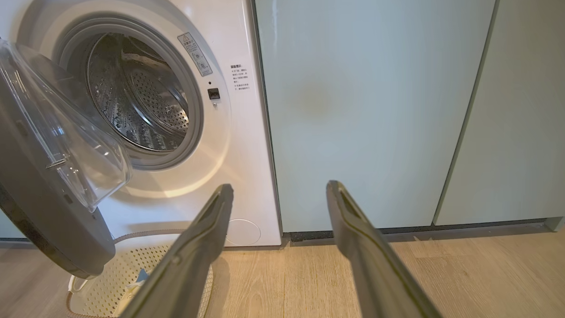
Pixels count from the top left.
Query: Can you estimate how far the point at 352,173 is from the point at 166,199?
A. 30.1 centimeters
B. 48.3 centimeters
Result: B
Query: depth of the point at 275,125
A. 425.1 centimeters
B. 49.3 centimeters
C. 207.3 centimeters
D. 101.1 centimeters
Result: B
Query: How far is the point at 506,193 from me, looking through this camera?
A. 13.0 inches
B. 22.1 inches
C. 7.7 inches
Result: B
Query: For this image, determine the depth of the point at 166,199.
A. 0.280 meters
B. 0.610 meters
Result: B
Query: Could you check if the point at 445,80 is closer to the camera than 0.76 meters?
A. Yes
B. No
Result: A
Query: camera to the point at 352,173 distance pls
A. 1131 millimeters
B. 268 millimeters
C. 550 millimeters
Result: C
